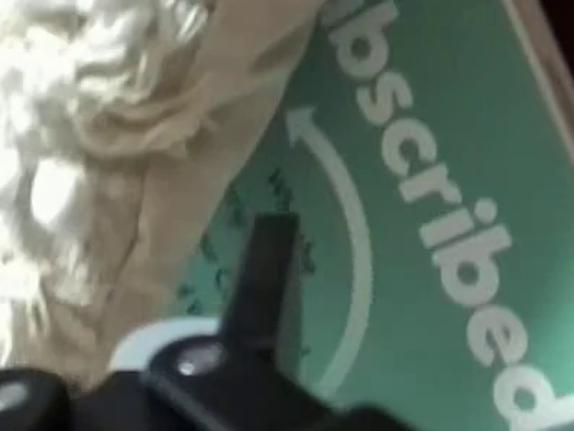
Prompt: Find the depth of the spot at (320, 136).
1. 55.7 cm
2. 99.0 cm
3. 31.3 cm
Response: 3

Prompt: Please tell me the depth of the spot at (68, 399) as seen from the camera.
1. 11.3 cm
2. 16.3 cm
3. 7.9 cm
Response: 1

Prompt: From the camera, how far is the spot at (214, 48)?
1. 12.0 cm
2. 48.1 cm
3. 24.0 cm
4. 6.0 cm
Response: 3

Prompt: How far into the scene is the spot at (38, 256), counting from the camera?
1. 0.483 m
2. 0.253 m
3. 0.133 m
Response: 2

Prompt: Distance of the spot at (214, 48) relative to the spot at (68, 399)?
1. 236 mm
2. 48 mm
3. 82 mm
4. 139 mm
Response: 4

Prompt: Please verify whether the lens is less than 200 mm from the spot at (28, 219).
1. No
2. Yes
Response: 1

